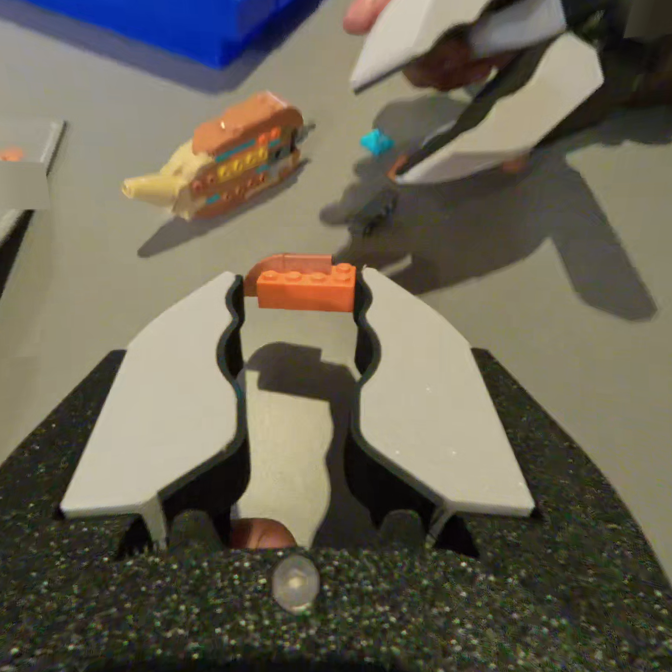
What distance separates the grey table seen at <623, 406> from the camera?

198 mm.

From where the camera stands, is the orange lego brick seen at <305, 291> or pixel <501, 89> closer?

The orange lego brick seen at <305, 291>.

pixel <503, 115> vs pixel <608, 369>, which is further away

Pixel <608, 369>.

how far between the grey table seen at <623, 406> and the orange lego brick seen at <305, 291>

160 mm.

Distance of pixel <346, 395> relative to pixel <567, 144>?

243 mm.

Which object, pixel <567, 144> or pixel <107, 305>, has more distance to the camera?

Pixel <567, 144>.

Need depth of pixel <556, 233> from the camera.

244 mm.

